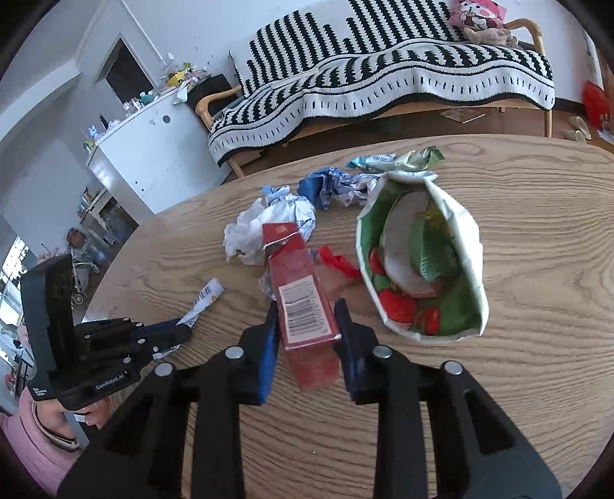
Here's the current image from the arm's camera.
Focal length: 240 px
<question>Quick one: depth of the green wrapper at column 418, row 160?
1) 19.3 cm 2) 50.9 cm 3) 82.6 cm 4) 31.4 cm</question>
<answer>1</answer>
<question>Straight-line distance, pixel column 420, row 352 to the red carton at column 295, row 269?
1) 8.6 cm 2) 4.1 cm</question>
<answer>1</answer>
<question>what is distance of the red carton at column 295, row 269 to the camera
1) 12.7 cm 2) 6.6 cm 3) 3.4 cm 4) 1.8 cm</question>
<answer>1</answer>
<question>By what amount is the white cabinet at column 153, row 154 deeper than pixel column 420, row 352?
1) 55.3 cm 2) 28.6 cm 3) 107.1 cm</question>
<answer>3</answer>
